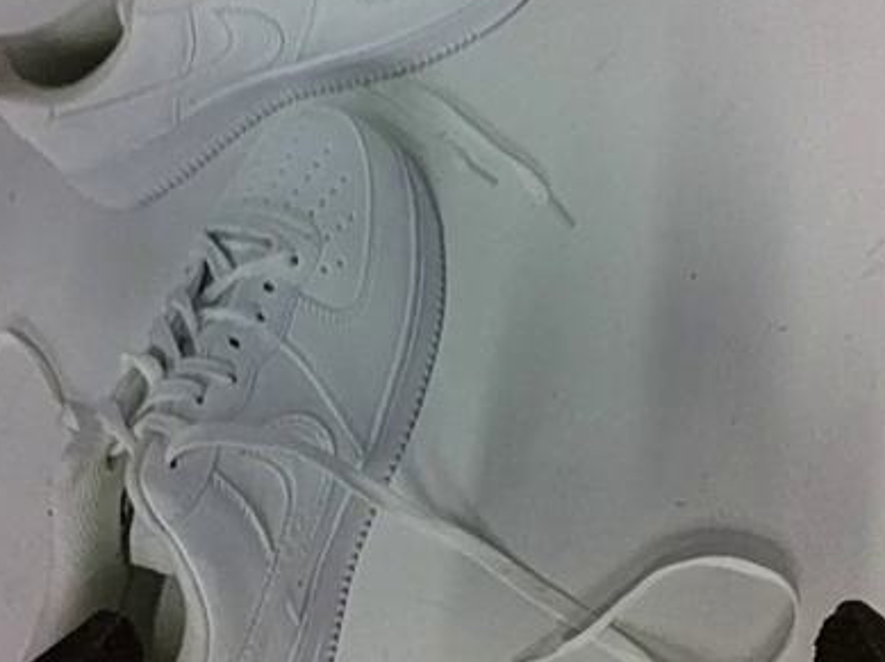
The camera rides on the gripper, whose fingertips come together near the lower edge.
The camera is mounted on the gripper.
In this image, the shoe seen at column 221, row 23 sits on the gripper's left.
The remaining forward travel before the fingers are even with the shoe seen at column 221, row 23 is 27 cm.
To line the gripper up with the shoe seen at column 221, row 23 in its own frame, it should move 12 cm to the left and 4 cm up.
